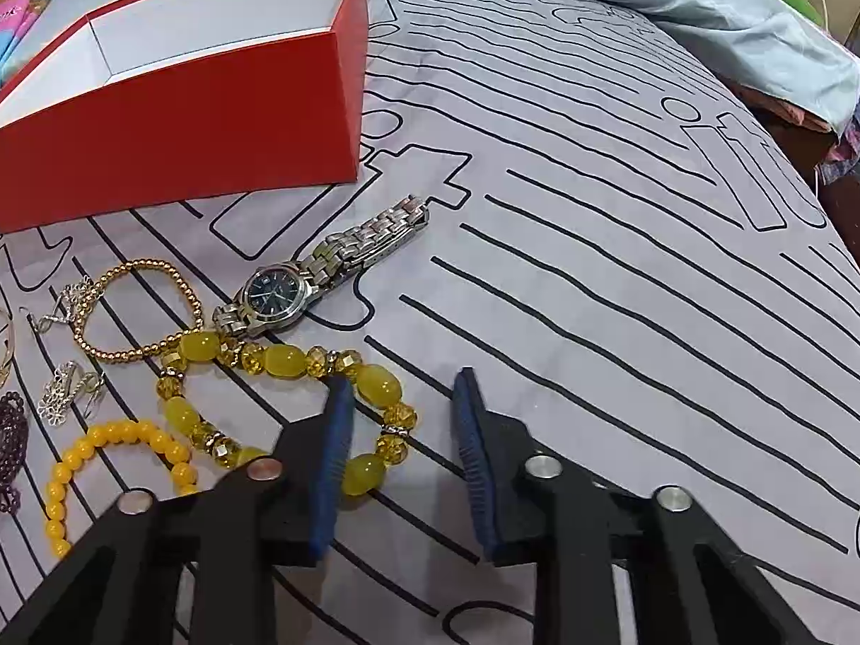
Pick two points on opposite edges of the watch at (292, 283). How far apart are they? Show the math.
Real span ≈ 8.6 cm
Edges: (222, 334), (414, 196)
Span in pixels = sqrt((414 - 222)^2 + (334 - 196)^2) = 236 px
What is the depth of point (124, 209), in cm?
18.0
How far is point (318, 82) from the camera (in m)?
0.14
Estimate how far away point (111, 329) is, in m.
0.14
